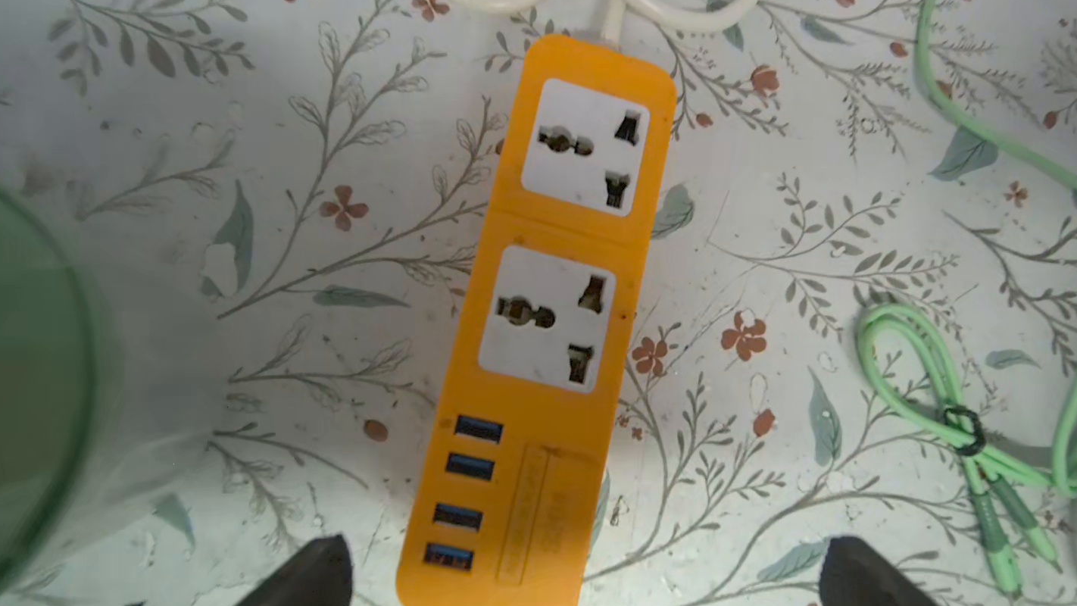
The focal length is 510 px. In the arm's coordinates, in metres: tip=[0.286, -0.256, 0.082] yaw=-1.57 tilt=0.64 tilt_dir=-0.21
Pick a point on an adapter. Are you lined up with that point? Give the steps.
Adapter: pixel (499, 532)
Going straight down, the gripper lands at: (574, 505)
Error right in the picture ~ -0.020 m
Error up in the picture ~ -0.006 m
Picture right, in the arm's axes = (cos(yaw), sin(yaw)) = (cos(-1.57), sin(-1.57)) = (0.001, -1.000)
Picture up, in the arm's axes = (-sin(yaw), cos(yaw)) = (1.000, 0.001)
Move = error right * picture right + error up * picture up = -0.020 * (0.001, -1.000) + (-0.006) * (1.000, 0.001) = (-0.006, 0.020) m
New position = tip + move = (0.286, -0.256) + (-0.006, 0.020) = (0.280, -0.236) m
Distance to move = sqrt((-0.006)**2 + 0.020**2) = 0.021 m
Lined up (within 0.02 m)? 0.021 >= 0.02, so no
